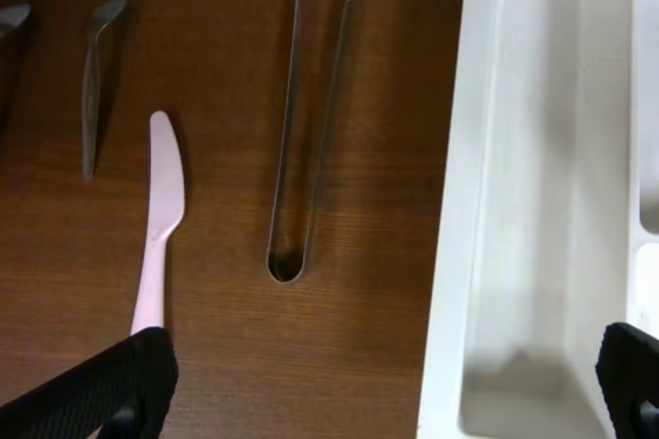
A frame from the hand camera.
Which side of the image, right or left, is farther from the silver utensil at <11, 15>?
Right
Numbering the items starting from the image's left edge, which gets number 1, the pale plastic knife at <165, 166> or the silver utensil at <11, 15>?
The silver utensil
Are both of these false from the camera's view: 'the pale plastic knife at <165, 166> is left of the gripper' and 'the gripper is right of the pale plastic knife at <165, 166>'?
No
